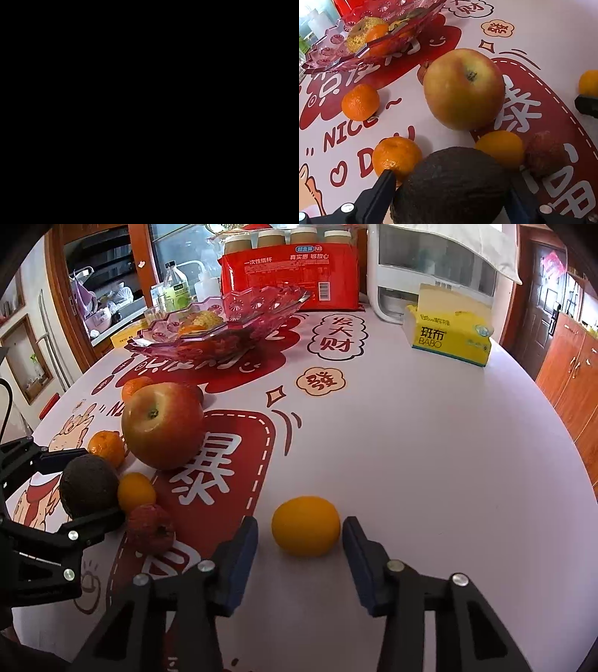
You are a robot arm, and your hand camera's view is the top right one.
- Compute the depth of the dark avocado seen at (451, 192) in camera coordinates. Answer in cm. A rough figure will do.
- Roughly 9 cm.
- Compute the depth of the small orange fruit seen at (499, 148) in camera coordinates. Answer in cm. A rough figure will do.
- Roughly 12 cm.
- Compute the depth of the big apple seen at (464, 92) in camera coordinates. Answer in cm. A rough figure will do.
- Roughly 12 cm.
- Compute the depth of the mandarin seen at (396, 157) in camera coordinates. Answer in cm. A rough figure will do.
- Roughly 13 cm.
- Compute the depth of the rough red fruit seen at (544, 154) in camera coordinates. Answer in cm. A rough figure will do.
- Roughly 10 cm.
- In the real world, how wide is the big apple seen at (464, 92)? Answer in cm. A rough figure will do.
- Roughly 6 cm.
